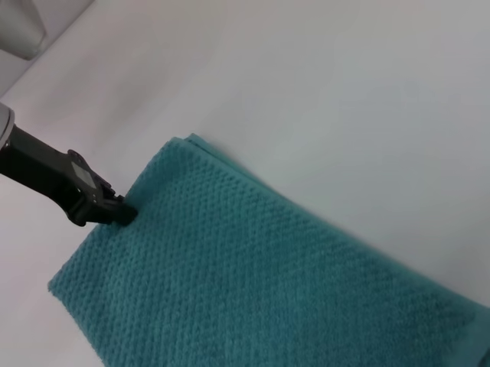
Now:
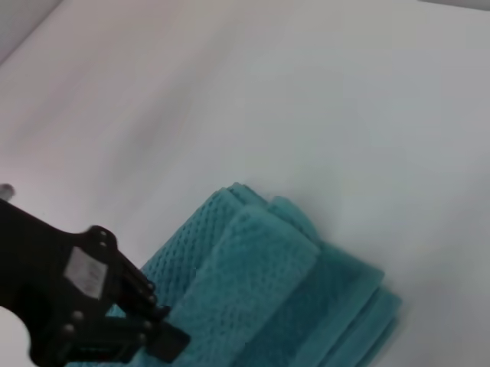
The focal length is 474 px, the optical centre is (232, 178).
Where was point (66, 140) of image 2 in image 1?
[115, 129]
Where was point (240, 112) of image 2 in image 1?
[293, 106]
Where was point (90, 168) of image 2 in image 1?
[140, 158]
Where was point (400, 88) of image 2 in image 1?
[465, 86]
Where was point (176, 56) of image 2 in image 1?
[228, 47]
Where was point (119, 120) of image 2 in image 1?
[169, 111]
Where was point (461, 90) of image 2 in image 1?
out of view
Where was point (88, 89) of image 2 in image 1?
[138, 79]
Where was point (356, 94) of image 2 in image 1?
[418, 91]
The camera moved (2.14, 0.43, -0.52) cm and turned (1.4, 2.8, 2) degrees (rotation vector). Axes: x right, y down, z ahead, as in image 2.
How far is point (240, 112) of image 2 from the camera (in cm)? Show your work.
Match in image 1: (293, 106)
Lens distortion: small
Corrected for the turn = (293, 106) rotated by (-1.4, -2.8, -2) degrees = (267, 116)
Parallax in x = 267 - 240 = 27 px
Pixels from centre = 267 - 232 = 35 px
Depth = (focal length * move right - pixels from centre * move ahead) / parallax = (474 * 2.14 - 35 * (-0.52)) / 27 = (1014.36 - (-18.2)) / 27 = 1032.56 / 27 = 38.2 cm
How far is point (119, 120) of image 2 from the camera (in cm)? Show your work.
Match in image 1: (169, 111)
Lens distortion: small
Corrected for the turn = (169, 111) rotated by (-1.4, -2.8, -2) degrees = (143, 125)
Parallax in x = 143 - 119 = 24 px
Pixels from centre = 143 - 232 = -89 px
Depth = (focal length * move right - pixels from centre * move ahead) / parallax = (474 * 2.14 - (-89) * (-0.52)) / 24 = (1014.36 - 46.28) / 24 = 968.08 / 24 = 40.3 cm
